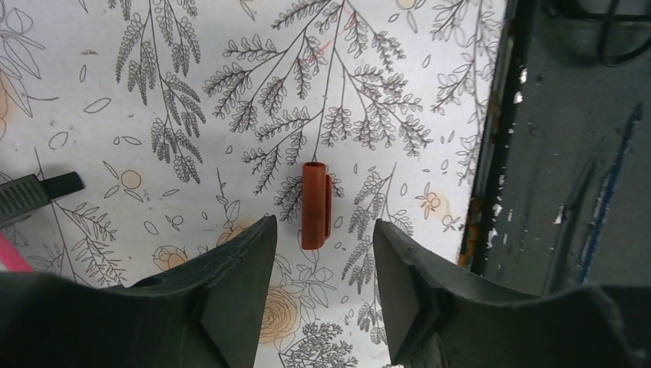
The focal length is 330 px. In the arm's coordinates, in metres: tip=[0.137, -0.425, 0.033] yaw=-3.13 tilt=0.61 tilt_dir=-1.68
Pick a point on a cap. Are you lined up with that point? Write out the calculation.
Cap: at (315, 205)
Where the gripper would land if it went straight down: (320, 221)
Gap right in the picture ≈ -0.002 m
Gap up in the picture ≈ 0.009 m
Picture right, in the arm's axes = (cos(yaw), sin(yaw)) = (cos(-3.13), sin(-3.13)) = (-1.000, -0.012)
Picture up, in the arm's axes = (-sin(yaw), cos(yaw)) = (0.012, -1.000)
Move = gap right · picture right + gap up · picture up = -0.002 · (-1.000, -0.012) + 0.009 · (0.012, -1.000) = (0.002, -0.009) m
Target = tip + move = (0.137, -0.425) + (0.002, -0.009) = (0.139, -0.434) m
Length of the move = √(0.002² + (-0.009)²) = 0.009 m
Lined up (within 0.02 m)? 0.009 < 0.02, so yes
